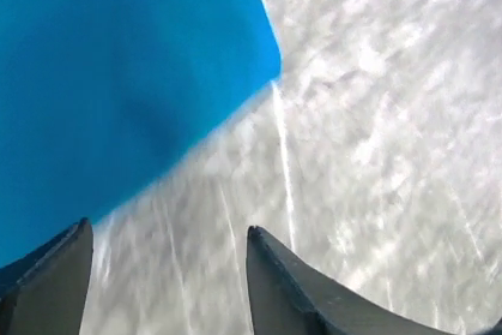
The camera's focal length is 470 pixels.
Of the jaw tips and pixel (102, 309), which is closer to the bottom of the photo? pixel (102, 309)
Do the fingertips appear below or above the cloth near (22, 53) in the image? below
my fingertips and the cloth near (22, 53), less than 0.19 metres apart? yep
